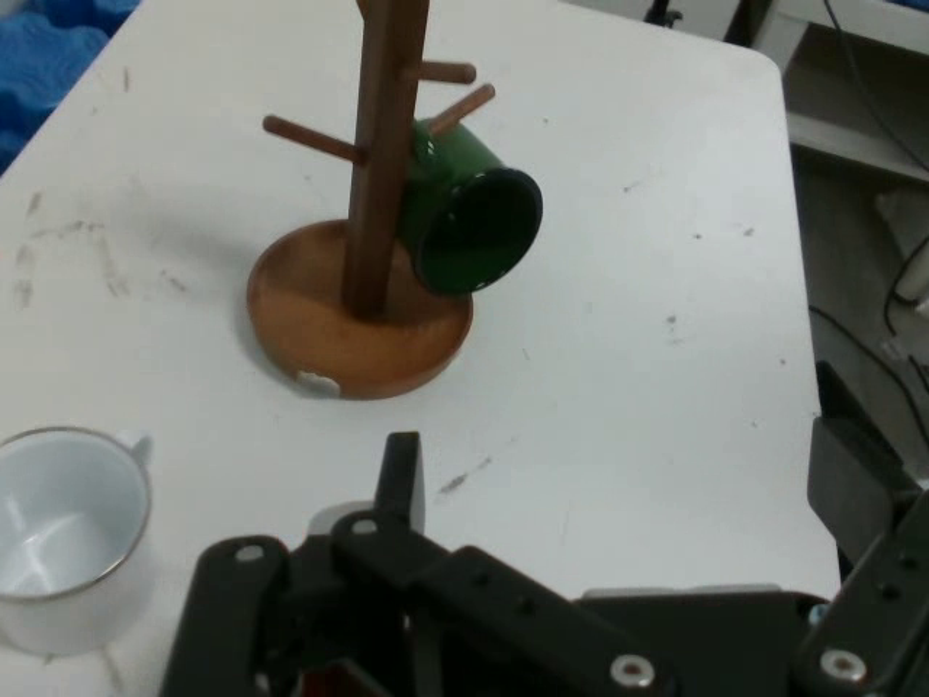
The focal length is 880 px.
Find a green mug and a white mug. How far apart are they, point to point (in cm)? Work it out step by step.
Green mug: at (472, 209), depth ≈ 51.2 cm
White mug: at (76, 490), depth ≈ 42.7 cm
Difference across the image ≈ 24.3 cm
Depth difference = 51.2 − 42.7 = 8.5 cm
Straight-line distance = √(difference across the image² + depth difference²) = √(24.3² + 8.5²) = 25.7 cm
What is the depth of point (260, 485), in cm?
49.4
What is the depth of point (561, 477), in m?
0.53
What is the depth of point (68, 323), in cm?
54.2
